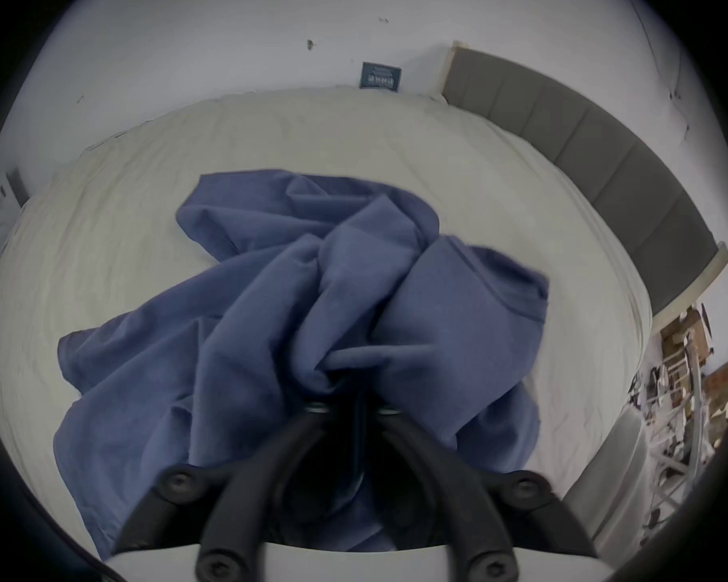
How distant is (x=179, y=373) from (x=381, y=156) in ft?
1.06

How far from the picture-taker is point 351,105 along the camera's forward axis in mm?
421

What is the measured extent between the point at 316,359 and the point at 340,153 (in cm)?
27.1

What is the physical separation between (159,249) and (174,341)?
9.8 cm

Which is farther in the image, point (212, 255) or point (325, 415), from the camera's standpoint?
point (212, 255)

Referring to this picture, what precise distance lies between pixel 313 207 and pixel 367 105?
1.541 feet

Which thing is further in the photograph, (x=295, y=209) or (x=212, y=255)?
(x=295, y=209)

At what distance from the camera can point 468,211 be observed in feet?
0.82

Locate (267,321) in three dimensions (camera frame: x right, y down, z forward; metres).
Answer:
(-0.043, 0.014, 0.095)

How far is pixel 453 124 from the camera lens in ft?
1.50

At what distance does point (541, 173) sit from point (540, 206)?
185 mm

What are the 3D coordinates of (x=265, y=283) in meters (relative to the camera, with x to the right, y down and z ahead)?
(-0.047, -0.003, 0.102)

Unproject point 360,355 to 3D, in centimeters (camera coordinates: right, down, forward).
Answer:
(-0.1, 2.8, 9.6)

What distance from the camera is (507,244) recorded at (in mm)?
236

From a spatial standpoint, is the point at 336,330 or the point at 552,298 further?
the point at 552,298

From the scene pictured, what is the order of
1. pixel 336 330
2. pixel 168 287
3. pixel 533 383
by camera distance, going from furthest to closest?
pixel 533 383, pixel 168 287, pixel 336 330

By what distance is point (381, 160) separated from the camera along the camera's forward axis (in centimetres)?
27.1

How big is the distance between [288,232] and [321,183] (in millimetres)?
85

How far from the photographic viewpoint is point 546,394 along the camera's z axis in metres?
0.15

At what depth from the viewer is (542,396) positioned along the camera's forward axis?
0.15m

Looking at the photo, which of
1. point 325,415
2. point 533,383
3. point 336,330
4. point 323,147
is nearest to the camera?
point 325,415

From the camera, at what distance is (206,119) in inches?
12.52

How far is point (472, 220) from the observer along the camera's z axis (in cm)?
24.2
